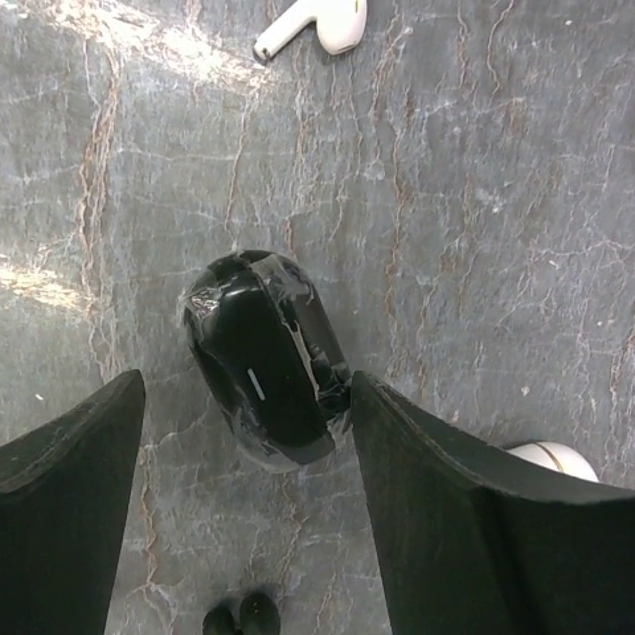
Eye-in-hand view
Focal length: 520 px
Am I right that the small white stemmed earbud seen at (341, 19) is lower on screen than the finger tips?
No.
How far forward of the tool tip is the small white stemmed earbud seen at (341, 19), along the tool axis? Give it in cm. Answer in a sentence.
The approach depth from the fingertips to the small white stemmed earbud seen at (341, 19) is about 7.0 cm.
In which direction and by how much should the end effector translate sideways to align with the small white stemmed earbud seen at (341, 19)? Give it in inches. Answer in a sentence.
For the fingers to line up with the small white stemmed earbud seen at (341, 19), the hand should shift 1.0 in right.
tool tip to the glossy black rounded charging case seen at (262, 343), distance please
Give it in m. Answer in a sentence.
The distance separating the glossy black rounded charging case seen at (262, 343) from the fingertips is 0.022 m.
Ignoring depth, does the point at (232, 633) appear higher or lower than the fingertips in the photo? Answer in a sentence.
In the photo, the point at (232, 633) appears lower than the fingertips.
